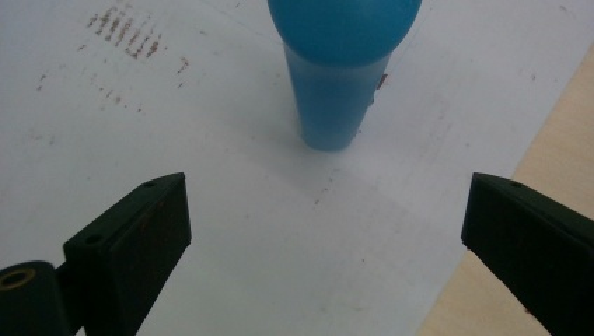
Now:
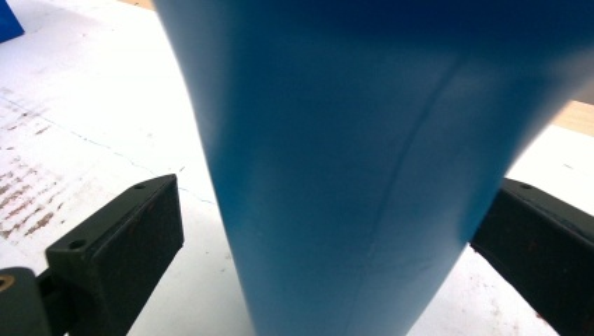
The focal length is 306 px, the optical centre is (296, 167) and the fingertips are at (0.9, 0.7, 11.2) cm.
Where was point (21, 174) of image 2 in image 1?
[122, 8]
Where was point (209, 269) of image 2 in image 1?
[266, 83]
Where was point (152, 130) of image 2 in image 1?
out of view
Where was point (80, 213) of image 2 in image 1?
[174, 41]
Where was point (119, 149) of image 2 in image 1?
out of view
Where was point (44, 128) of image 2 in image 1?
out of view
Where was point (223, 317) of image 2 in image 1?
[277, 111]
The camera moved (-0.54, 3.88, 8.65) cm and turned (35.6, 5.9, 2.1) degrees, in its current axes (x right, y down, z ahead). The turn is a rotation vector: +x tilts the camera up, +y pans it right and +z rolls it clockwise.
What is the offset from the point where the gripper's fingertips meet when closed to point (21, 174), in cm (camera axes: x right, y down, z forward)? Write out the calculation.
In image 1: (122, 8)
Lens distortion: small
Without the rotation = (122, 8) rotated by (-35.6, -5.9, -2.1) degrees = (96, 214)
Parallax in x = 96 − 21 = 75 px
Pixels from centre = 96 − 296 = -200 px
Depth = (focal length × move right − pixels from centre × move ahead) ÷ parallax = (306 × (-0.54) − (-200) × 8.65) ÷ 75 = (-165.24 − (-1730)) ÷ 75 = 1564.76 ÷ 75 = 20.9 cm
Right of the camera ≈ -19.0 cm
Down from the camera ≈ 0.5 cm
From the fingertips = (right, down, depth) − fingertips = (-19.0, 0.5, 20.9) − (0.9, 0.7, 11.2) = (-19.9, -0.2, 9.7) cm
Is that point where the fingertips would close? no
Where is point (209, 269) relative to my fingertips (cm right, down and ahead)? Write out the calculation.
In image 1: (266, 83)
Lens distortion: small
Without the rotation = (266, 83) rotated by (-35.6, -5.9, -2.1) degrees = (232, 282)
Parallax in x = 232 − 209 = 23 px
Pixels from centre = 232 − 296 = -64 px
Depth = (focal length × move right − pixels from centre × move ahead) ÷ parallax = (306 × (-0.54) − (-64) × 8.65) ÷ 23 = (-165.24 − (-553.6)) ÷ 23 = 388.36 ÷ 23 = 16.9 cm
Right of the camera = (x − centre x) × depth ÷ focal length = (209 − 296) × 16.9 ÷ 306 = -4.8 cm
Down from the camera = (y − centre y) × depth ÷ focal length = (269 − 167) × 16.9 ÷ 306 = 5.6 cm
From the fingertips = (right, down, depth) − fingertips = (-4.8, 5.6, 16.9) − (0.9, 0.7, 11.2) = (-5.7, 4.9, 5.7) cm
Is that point where the fingertips would close? no
